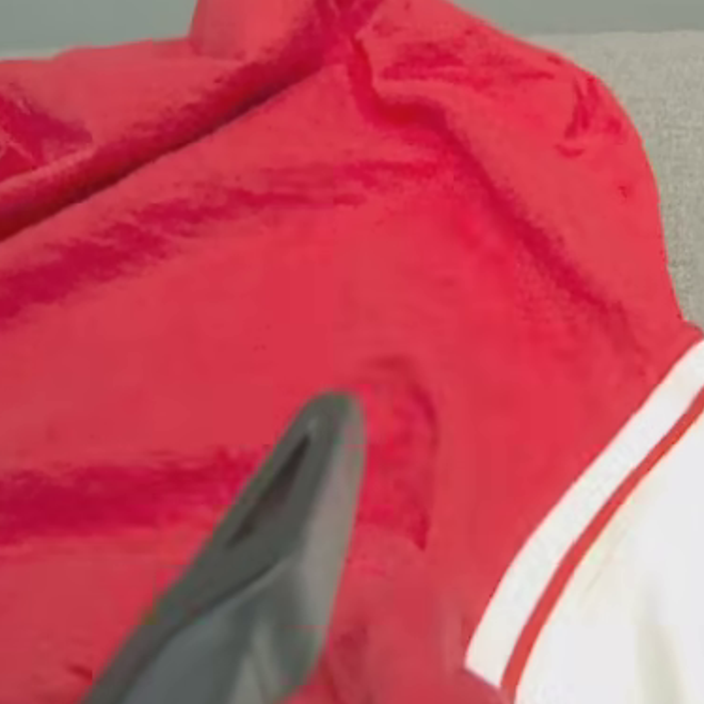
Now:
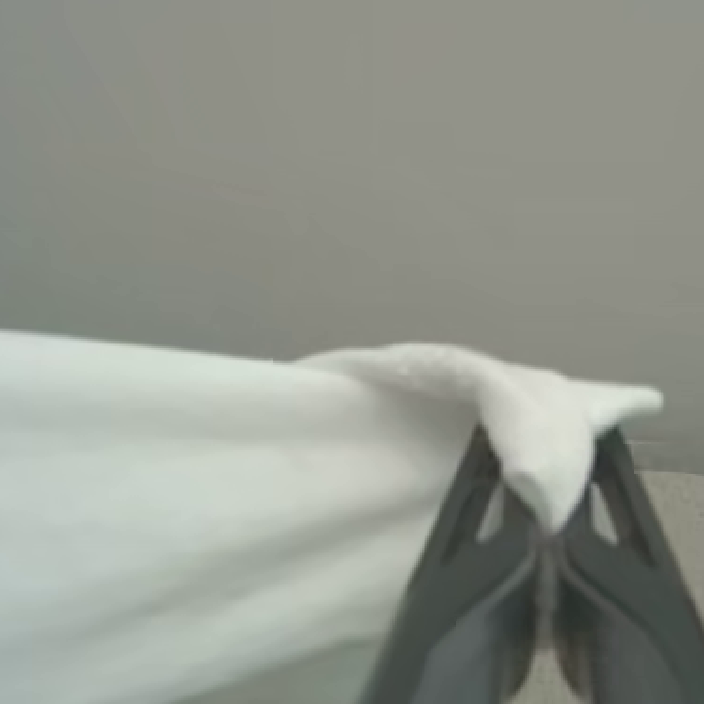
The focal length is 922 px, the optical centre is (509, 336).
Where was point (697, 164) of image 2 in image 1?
out of view
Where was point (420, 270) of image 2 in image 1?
out of view
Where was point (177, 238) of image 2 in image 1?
out of view
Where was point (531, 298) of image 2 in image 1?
out of view
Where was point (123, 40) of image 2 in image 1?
out of view
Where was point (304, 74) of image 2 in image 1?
out of view
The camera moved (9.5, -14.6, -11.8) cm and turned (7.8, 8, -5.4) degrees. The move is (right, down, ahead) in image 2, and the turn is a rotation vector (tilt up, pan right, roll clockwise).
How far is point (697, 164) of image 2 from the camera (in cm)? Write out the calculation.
Same point in image 1: out of view, so can't triangulate
Depth by eye: about 59.9 cm
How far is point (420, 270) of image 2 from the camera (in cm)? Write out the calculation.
Same point in image 1: out of view, so can't triangulate
Depth by eye: about 67.2 cm
